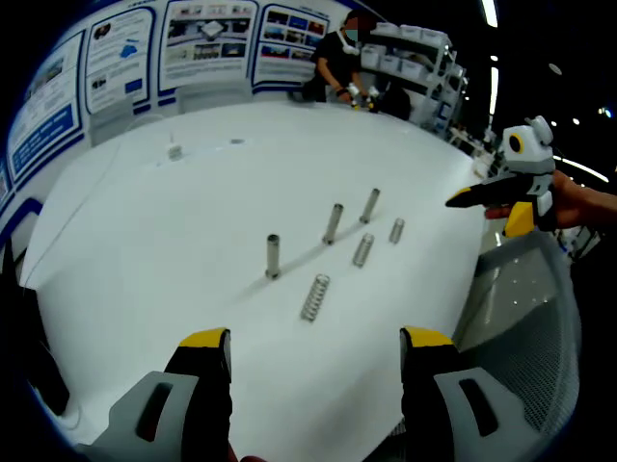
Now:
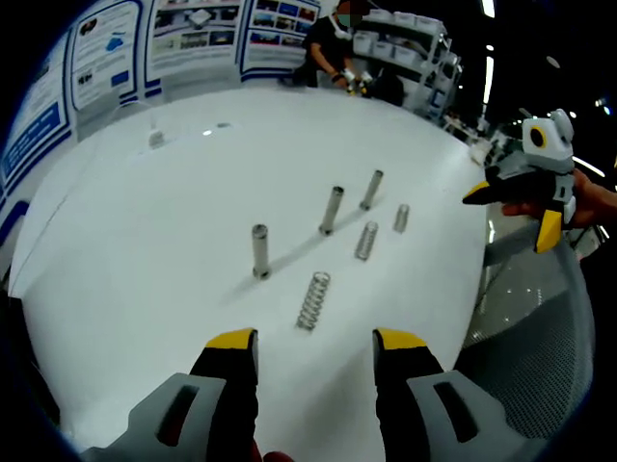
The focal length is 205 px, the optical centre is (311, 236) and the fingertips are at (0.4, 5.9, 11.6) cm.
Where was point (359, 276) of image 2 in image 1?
[355, 280]
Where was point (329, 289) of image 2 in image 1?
[328, 289]
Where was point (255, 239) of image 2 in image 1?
[270, 245]
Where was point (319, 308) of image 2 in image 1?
[320, 304]
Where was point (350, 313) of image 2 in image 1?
[346, 310]
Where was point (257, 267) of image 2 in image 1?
[270, 269]
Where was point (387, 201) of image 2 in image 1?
[384, 216]
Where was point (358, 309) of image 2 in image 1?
[354, 308]
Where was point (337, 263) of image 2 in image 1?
[337, 268]
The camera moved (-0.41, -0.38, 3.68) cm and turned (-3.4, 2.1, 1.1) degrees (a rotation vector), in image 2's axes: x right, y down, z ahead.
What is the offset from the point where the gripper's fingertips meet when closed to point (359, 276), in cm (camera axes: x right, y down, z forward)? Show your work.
Match in image 1: (355, 280)
Lens distortion: too large to triangulate
Estimated depth ≈ 19.7 cm
Right of the camera ≈ 4.7 cm
Down from the camera ≈ 4.0 cm
Offset = (right, down, depth) - fingertips = (4.7, 4.0, 19.7) - (0.4, 5.9, 11.6) = (4.3, -1.9, 8.1) cm
Would the fingertips close on that exact spot? no
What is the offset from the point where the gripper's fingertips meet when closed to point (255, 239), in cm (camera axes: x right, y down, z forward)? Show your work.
Match in image 1: (270, 245)
Lens distortion: small
Without the rotation = (270, 245) rotated by (3.4, -2.1, -1.1) degrees = (262, 234)
Disparity in x = 262 - 255 = 7 px, too small to triangulate
Estimated depth ≈ 13.7 cm
Right of the camera = (x - centre x) · depth / focal length = (255 - 311) · 13.7 / 205 = -3.7 cm
Down from the camera = (y - centre y) · depth / focal length = (239 - 236) · 13.7 / 205 = 0.2 cm
Offset = (right, down, depth) - fingertips = (-3.7, 0.2, 13.7) - (0.4, 5.9, 11.6) = (-4.1, -5.7, 2.1) cm
Would the fingertips close on that exact spot? no
